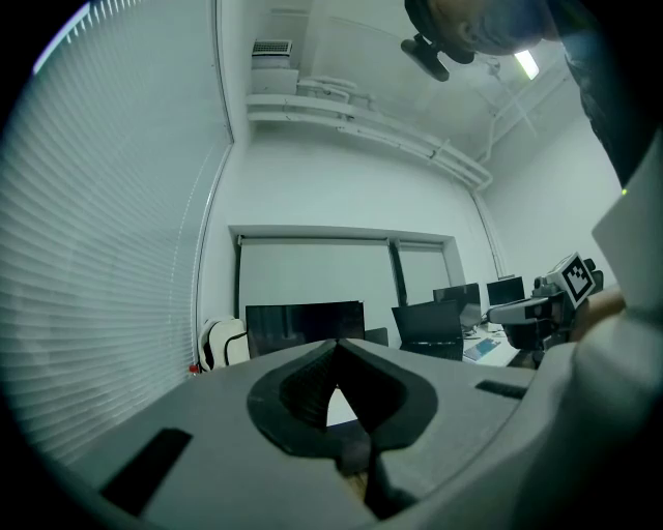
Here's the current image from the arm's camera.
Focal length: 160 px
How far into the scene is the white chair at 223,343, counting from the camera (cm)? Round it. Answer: I'd estimate 53 centimeters.
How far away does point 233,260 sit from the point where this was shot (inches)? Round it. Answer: It's roughly 44 inches from the lens.
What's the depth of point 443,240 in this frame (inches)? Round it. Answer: Maybe 64 inches.
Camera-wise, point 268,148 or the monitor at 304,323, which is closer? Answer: The monitor at 304,323 sits closer.
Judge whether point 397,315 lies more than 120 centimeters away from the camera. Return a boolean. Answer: False
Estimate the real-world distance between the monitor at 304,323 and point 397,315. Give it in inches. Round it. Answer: I get 21 inches.
